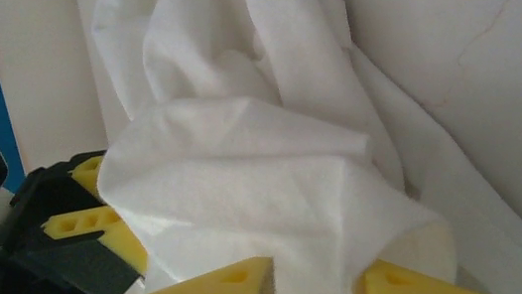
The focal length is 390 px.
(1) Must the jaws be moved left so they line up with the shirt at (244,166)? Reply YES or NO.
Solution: YES.
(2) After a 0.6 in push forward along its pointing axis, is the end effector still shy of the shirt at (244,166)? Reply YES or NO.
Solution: YES.
